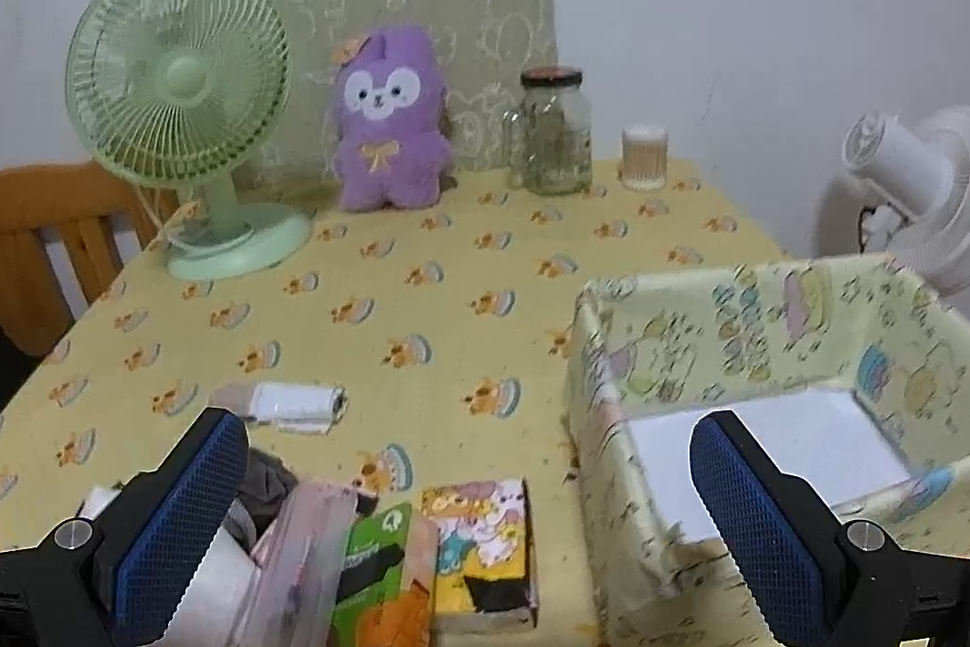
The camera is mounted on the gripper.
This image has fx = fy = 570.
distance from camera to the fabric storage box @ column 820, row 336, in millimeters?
270 millimeters
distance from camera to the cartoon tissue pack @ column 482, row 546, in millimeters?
224 millimeters
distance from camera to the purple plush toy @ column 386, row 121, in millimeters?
615 millimeters
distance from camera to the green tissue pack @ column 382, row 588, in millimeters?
187 millimeters
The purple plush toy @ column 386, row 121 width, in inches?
4.8 inches
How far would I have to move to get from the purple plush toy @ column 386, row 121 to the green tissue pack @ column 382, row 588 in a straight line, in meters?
0.513 meters
